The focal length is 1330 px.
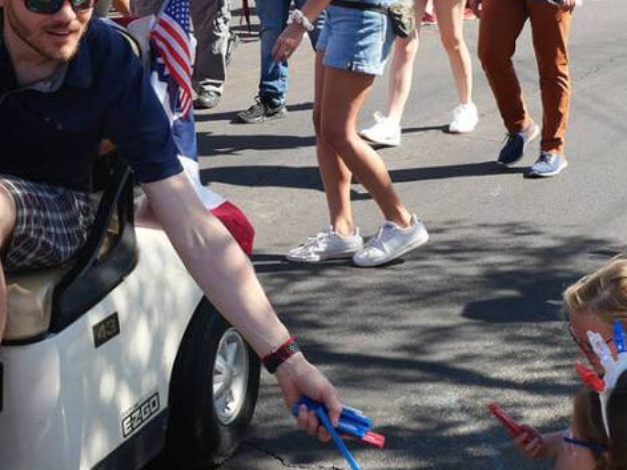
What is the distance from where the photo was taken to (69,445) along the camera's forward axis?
11.1 feet

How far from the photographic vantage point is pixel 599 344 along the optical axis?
2.96m

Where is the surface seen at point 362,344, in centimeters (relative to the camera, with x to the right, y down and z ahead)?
(20, 43, 527)

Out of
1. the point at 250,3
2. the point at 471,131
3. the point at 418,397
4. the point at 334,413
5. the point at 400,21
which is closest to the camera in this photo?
the point at 334,413

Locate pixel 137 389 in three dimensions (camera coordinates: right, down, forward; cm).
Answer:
(-48, 43, 371)

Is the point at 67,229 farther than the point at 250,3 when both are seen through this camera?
No

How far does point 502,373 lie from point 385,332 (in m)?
0.61

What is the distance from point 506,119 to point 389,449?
359cm

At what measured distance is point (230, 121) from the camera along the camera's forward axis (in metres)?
8.85

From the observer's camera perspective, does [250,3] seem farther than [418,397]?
Yes

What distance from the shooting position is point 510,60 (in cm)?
734

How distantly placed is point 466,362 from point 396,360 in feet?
0.89

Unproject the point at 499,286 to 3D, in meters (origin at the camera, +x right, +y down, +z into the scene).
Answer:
(0.82, 0.23, 5.83)

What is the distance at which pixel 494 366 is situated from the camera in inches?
197

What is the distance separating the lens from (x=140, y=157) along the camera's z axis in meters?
3.49

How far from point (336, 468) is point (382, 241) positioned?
77.2 inches

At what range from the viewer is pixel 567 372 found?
4941 mm

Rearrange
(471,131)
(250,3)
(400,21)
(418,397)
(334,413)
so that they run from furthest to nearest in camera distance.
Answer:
(250,3), (471,131), (400,21), (418,397), (334,413)

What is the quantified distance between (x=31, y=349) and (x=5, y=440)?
24 cm

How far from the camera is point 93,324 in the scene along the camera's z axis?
11.4ft

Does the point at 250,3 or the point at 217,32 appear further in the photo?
the point at 250,3

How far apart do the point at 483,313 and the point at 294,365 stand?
251 centimetres

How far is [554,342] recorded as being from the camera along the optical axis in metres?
5.22
